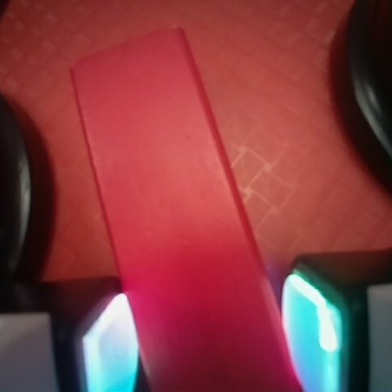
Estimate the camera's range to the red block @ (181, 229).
5.4 centimeters
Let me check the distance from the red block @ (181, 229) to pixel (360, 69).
5.9 centimeters
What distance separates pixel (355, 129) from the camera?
6.9 centimeters
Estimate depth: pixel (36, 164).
7.5 centimeters
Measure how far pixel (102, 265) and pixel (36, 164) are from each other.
3.4 centimeters
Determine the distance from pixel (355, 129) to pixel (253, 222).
3.7 centimeters
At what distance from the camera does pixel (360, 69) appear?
6.4 centimeters
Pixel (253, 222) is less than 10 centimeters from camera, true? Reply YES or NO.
YES
